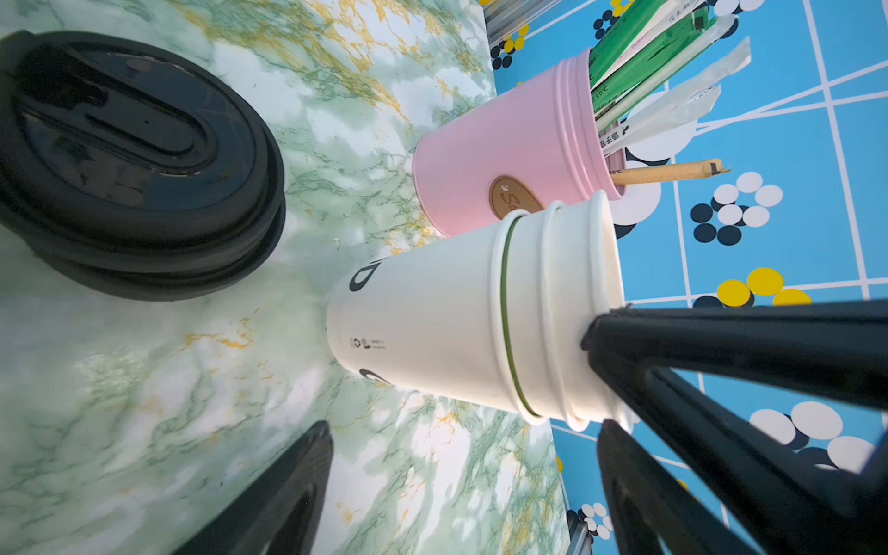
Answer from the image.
(1) Could you tell me how far to the left or right the sip lid is from the fingers? Round it.
Solution: 0.11 meters to the left
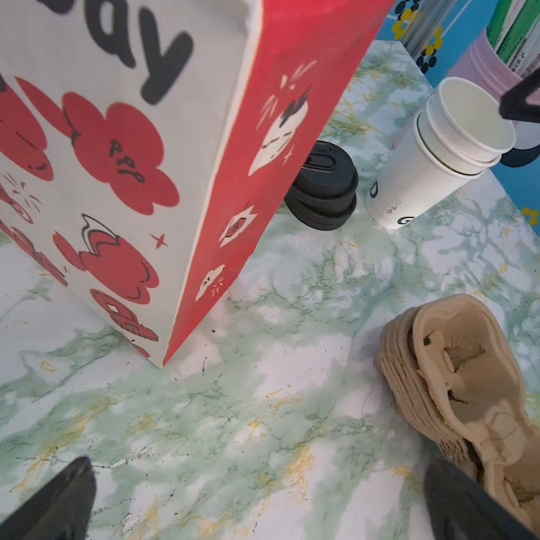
(2) Could you tell me how far to the left or right the gift bag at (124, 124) is from the fingers? Round it.
Solution: 0.04 meters to the left
